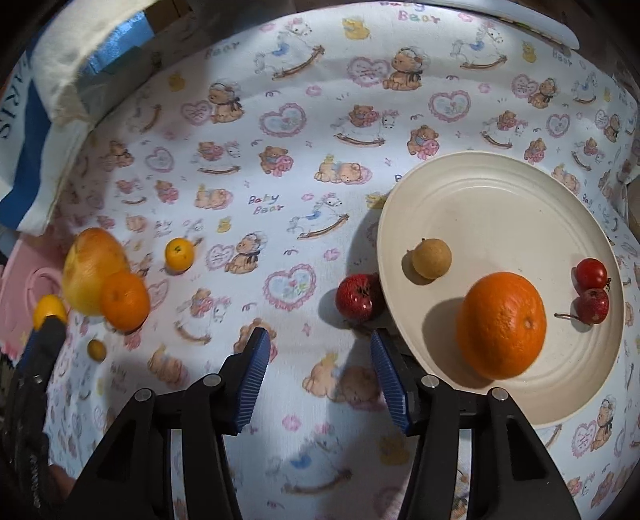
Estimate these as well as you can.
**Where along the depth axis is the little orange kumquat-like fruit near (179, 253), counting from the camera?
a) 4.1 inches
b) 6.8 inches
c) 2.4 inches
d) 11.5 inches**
b

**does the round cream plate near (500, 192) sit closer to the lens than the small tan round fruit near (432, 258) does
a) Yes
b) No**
b

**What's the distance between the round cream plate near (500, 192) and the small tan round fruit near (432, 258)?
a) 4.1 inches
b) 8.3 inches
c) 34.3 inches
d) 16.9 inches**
a

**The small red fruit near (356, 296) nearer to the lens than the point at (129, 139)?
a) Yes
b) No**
a

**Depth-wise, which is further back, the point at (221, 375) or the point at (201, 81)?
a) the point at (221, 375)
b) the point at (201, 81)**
b

